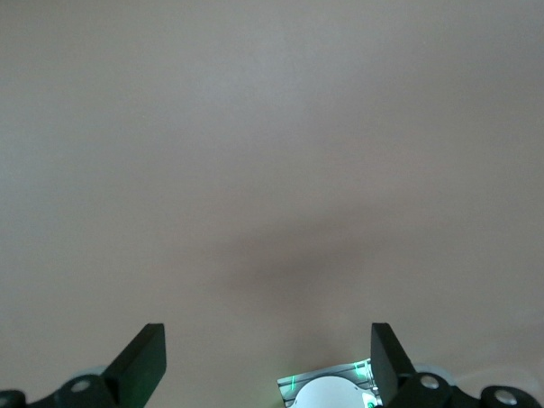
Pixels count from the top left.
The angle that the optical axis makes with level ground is 77 deg.
